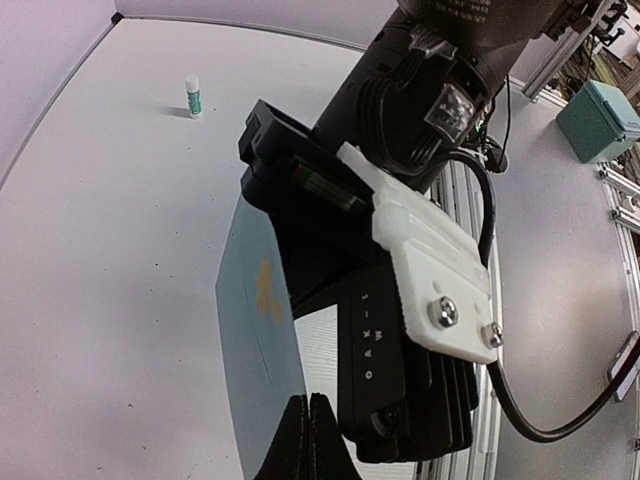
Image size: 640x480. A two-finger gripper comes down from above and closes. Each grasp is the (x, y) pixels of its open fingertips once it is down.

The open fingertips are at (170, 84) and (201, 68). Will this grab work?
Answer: No

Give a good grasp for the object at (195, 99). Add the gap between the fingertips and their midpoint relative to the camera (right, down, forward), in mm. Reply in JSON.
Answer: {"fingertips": [[180, 95], [206, 90]], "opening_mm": 40, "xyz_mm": [-178, -215, 467]}

